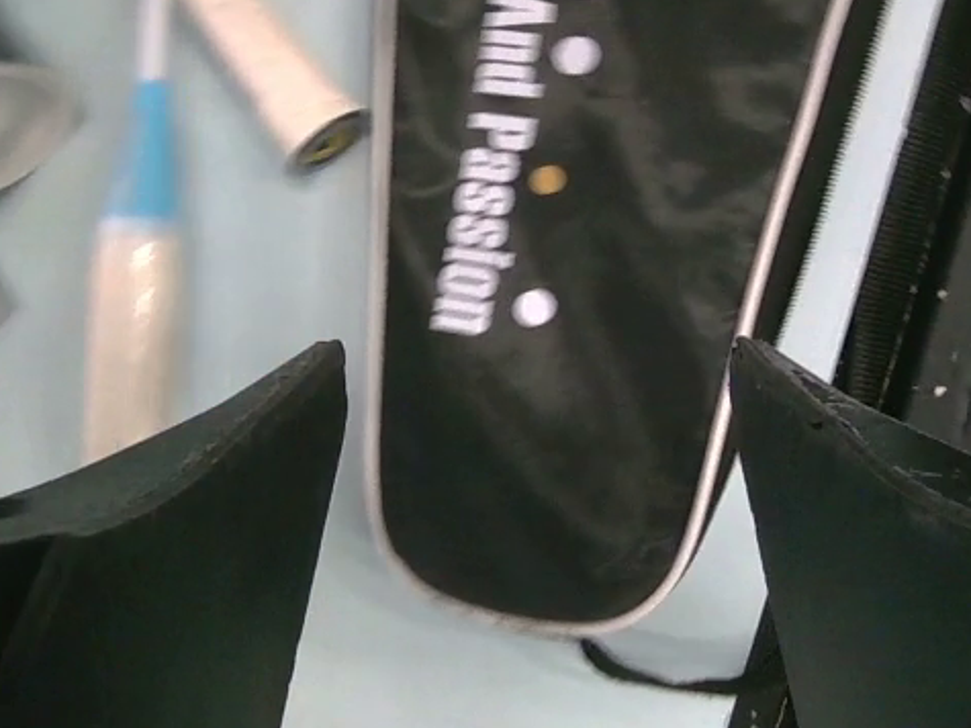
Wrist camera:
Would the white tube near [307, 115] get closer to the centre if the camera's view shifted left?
yes
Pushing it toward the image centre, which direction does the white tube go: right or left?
right
